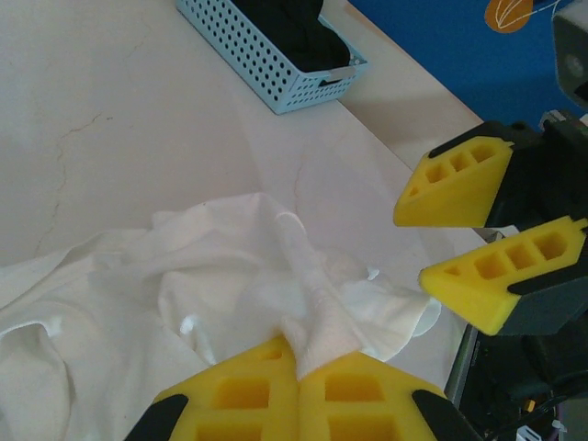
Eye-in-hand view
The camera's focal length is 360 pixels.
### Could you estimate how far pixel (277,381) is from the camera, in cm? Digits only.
6.9

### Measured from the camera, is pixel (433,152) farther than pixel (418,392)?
Yes.

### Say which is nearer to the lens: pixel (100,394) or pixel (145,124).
pixel (100,394)

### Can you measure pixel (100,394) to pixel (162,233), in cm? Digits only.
11.0

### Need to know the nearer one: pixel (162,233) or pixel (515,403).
pixel (162,233)

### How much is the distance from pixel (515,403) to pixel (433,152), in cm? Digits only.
38.3

